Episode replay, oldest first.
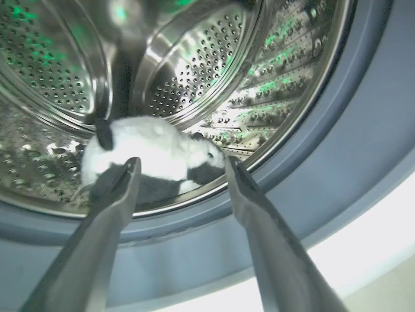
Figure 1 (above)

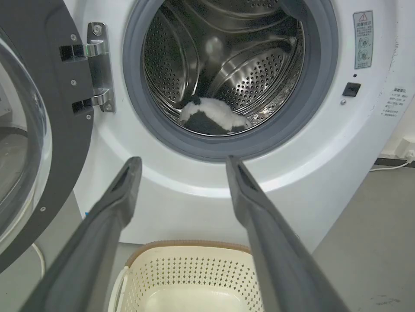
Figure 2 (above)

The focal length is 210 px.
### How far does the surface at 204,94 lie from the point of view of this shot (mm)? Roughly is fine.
About 519 millimetres.

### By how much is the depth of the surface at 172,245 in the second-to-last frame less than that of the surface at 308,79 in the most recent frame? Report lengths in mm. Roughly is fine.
173 millimetres.

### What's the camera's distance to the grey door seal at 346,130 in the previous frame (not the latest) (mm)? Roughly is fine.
About 167 millimetres.

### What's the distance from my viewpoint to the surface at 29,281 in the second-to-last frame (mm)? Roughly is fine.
About 126 millimetres.

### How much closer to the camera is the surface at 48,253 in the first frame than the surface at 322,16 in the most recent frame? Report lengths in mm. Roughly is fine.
152 millimetres.

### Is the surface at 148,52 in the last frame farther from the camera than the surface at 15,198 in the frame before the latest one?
Yes.

